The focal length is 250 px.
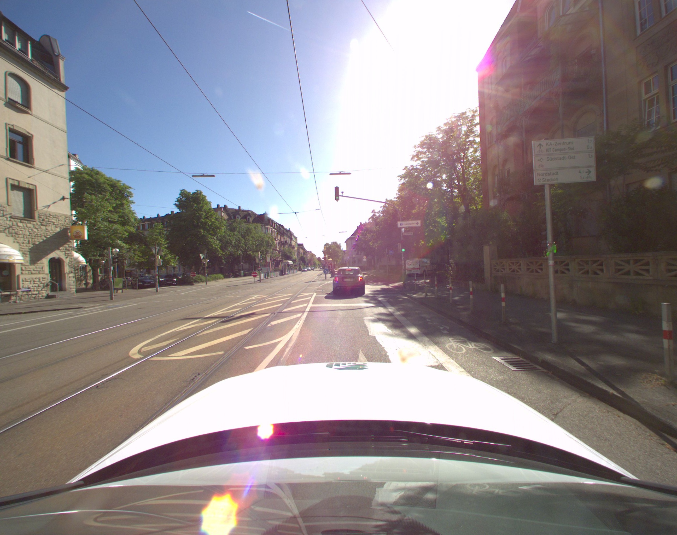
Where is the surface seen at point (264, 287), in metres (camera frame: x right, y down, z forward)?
(-6.15, 1.70, 19.92)

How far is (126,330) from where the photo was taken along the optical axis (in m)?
6.67

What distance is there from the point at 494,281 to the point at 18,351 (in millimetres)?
14465

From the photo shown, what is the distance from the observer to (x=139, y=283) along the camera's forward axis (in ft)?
90.9

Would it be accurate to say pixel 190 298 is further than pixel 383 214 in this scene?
No

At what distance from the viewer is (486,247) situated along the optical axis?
445 inches

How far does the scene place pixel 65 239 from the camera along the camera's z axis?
59.7ft

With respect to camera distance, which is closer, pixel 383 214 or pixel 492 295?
pixel 492 295

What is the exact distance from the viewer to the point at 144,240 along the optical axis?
33.6 meters

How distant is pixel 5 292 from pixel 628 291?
27.9 metres

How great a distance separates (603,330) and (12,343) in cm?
1319

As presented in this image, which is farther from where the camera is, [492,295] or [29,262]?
[29,262]

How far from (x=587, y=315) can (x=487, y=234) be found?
20.0ft

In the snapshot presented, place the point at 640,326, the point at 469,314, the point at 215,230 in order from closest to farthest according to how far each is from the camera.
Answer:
the point at 640,326 → the point at 469,314 → the point at 215,230

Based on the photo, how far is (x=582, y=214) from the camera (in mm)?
11469

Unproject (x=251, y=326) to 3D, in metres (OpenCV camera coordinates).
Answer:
(-2.39, 1.54, 6.58)

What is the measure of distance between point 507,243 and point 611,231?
4317 millimetres

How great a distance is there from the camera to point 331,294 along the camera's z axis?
13260 millimetres

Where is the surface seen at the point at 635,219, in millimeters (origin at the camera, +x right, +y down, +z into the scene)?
(8030, -1267, 6962)

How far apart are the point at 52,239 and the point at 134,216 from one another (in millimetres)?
22560

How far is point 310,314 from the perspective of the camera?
8.04 m

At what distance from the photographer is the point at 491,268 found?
36.4 feet

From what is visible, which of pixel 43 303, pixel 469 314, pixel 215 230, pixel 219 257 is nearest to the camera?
pixel 469 314
